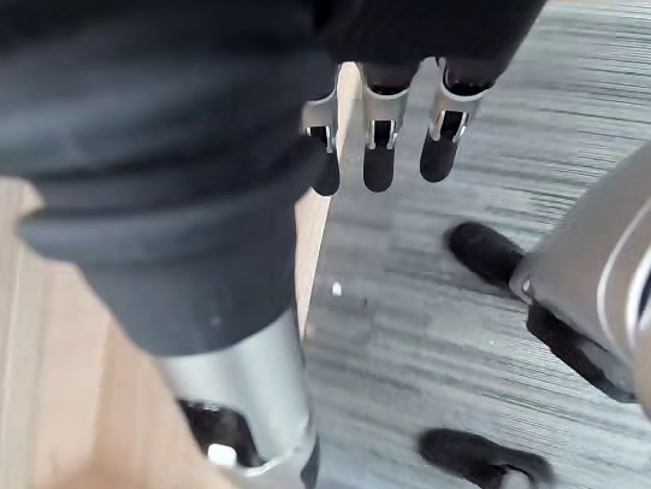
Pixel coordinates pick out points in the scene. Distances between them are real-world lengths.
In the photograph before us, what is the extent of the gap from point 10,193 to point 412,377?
0.552m

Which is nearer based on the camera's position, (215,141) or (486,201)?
(215,141)

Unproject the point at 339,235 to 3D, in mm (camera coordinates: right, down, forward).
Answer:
(25, -15, 636)

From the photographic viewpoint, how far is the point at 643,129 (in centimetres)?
50.3

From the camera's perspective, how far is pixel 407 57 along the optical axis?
7.2cm

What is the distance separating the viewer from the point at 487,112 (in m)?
0.567

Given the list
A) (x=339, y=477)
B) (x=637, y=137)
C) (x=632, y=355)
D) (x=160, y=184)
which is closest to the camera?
(x=160, y=184)

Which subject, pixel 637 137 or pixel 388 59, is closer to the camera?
pixel 388 59

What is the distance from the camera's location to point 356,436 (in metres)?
0.611

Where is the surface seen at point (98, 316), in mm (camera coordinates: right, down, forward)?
(-395, 125, 639)

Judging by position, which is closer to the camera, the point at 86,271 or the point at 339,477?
the point at 86,271

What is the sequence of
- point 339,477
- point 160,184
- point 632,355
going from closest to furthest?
point 160,184, point 632,355, point 339,477

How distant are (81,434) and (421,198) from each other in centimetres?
73.2

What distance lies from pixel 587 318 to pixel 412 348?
45.3 cm

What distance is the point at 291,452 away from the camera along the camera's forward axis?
3.28 inches

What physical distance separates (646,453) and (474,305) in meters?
0.308

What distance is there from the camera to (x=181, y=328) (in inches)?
2.57

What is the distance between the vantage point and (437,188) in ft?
1.923

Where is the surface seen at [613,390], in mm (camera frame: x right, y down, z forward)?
(199, 101, 240)

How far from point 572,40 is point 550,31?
33 mm

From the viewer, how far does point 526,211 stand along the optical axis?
0.543 meters

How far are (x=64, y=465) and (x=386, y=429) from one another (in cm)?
56.4

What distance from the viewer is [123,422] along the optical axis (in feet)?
2.171
